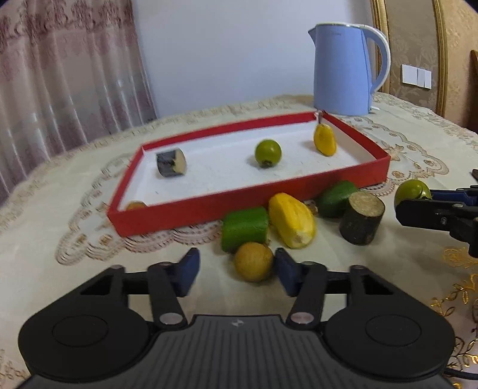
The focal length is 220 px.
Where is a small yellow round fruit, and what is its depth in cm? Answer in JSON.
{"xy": [254, 262], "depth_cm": 14.9}
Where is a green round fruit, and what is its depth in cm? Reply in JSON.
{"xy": [268, 153], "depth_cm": 27.1}
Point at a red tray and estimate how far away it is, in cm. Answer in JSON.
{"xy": [191, 211], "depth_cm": 20.2}
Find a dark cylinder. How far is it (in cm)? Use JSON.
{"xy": [362, 217], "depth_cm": 15.4}
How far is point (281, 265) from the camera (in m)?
0.120
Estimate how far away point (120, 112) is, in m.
1.050
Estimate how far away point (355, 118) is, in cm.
44.0
